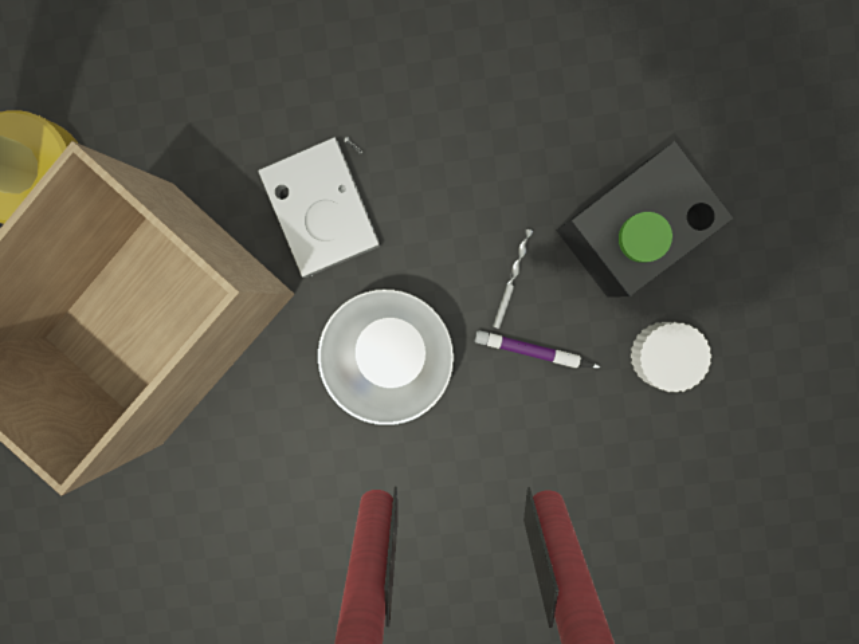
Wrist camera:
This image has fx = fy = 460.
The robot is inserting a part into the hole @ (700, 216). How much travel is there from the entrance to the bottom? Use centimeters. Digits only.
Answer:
1.9
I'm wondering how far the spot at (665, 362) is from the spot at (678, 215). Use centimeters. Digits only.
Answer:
11.0
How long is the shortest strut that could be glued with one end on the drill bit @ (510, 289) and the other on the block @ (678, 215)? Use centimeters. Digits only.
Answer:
1.9
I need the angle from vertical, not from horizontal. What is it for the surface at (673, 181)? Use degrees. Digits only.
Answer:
90
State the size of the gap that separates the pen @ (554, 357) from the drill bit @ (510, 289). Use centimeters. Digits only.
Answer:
0.5
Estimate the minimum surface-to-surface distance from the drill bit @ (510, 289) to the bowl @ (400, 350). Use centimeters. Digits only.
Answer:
4.2
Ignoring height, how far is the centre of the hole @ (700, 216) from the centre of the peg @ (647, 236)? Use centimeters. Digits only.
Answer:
4.1
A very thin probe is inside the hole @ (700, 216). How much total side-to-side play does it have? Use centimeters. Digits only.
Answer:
1.9
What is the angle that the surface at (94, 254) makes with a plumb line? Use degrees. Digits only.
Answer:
0
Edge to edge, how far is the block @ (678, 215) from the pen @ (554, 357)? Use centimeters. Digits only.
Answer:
5.2
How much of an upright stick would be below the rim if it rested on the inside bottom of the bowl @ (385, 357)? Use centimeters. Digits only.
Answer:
3.0
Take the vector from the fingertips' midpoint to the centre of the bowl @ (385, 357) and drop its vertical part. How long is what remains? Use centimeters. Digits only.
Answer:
5.3
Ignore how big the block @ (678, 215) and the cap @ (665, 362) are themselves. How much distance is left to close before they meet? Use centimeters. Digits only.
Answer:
3.8
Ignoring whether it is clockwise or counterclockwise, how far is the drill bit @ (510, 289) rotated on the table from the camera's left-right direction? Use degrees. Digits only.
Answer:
72
